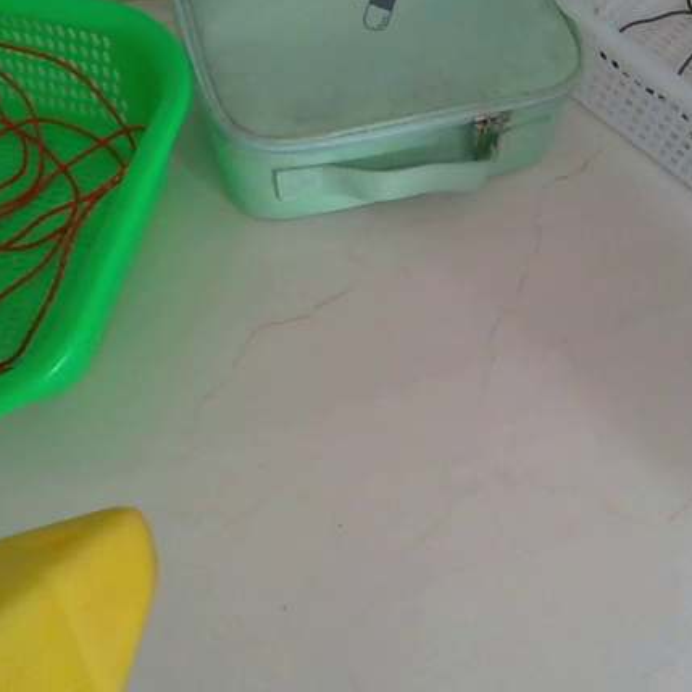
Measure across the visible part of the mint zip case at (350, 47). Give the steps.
Actual span ≈ 24.5 cm
Opposite edges: (195, 73), (561, 14)
Span in pixels = sqrt((561 - 195)^2 + (73 - 14)^2) = 371 px
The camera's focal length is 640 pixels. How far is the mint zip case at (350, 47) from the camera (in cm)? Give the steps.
Distance from the camera = focal length * actual span / span in pixels = 640 * 24.5 / 371 = 42.3 cm
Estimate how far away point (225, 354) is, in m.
0.404
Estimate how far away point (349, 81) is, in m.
0.395
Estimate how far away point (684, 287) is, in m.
0.463
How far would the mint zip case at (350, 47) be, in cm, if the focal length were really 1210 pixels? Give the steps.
Distance from the camera = focal length * actual span / span in pixels = 1210 * 24.5 / 371 = 79.9 cm
